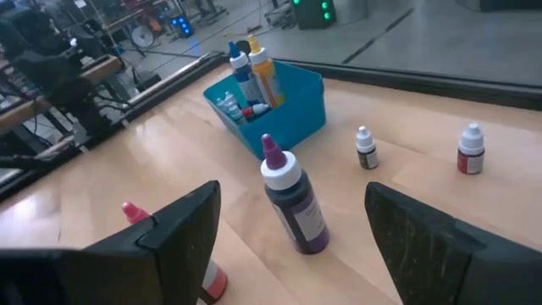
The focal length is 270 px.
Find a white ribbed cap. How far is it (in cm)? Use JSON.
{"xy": [471, 142], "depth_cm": 22.5}
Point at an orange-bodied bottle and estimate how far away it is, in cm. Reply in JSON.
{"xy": [264, 72], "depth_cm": 42.0}
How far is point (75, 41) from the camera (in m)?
0.47
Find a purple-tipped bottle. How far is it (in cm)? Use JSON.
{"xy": [289, 187], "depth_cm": 19.5}
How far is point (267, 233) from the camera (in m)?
0.27
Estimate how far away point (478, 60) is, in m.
1.72
